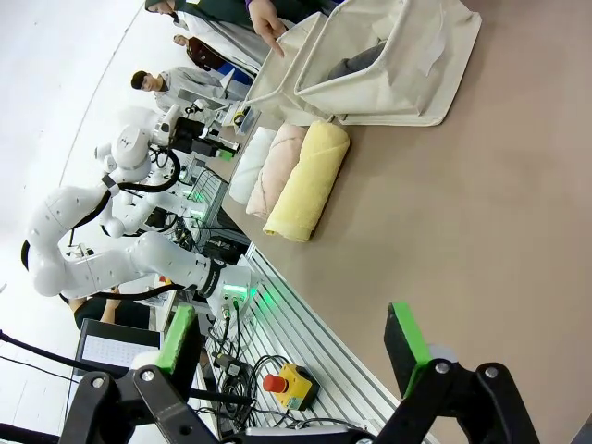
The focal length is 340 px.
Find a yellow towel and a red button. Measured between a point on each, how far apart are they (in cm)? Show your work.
Yellow towel: at (294, 216), depth ≈ 55.9 cm
Red button: at (274, 384), depth ≈ 62.9 cm
Offset in the image plane ≈ 33.7 cm
Depth offset = 62.9 − 55.9 = 7.0 cm
Distance = √(offset in the image plane² + depth offset²) = √(33.7² + 7.0²) = 34.4 cm
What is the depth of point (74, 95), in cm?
402.2
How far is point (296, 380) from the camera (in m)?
0.641
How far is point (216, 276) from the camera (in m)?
1.028
